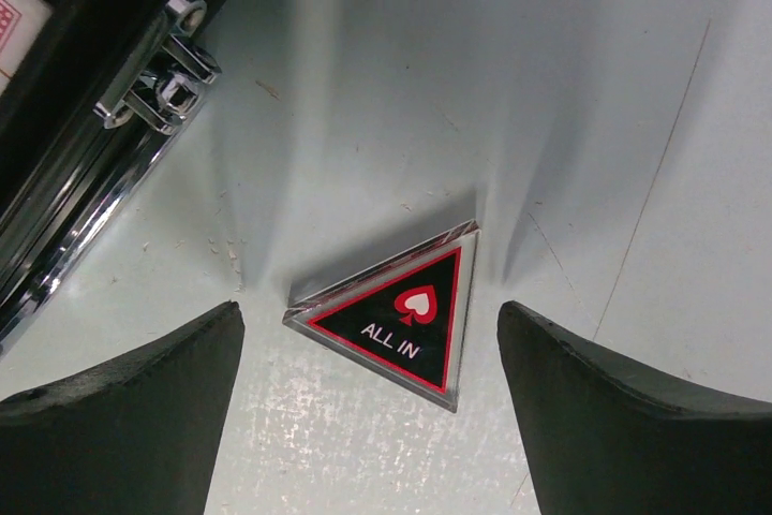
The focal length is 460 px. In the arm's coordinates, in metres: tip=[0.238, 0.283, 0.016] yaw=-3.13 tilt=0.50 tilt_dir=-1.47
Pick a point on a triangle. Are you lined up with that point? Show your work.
Triangle: at (387, 317)
Where the gripper would land: (368, 309)
Error right in the image ≈ 0.007 m
Error up in the image ≈ -0.003 m
Image right, in the arm's axes = (cos(yaw), sin(yaw)) = (cos(-3.13), sin(-3.13)) = (-1.000, -0.012)
Image up, in the arm's axes = (-sin(yaw), cos(yaw)) = (0.012, -1.000)
Move = error right · image right + error up · image up = 0.007 · (-1.000, -0.012) + (-0.003) · (0.012, -1.000) = (-0.007, 0.003) m
New position = tip + move = (0.238, 0.283) + (-0.007, 0.003) = (0.231, 0.286) m
Length of the move = √((-0.007)² + 0.003²) = 0.008 m
Lined up (within 0.02 m)? 0.008 < 0.02, so yes
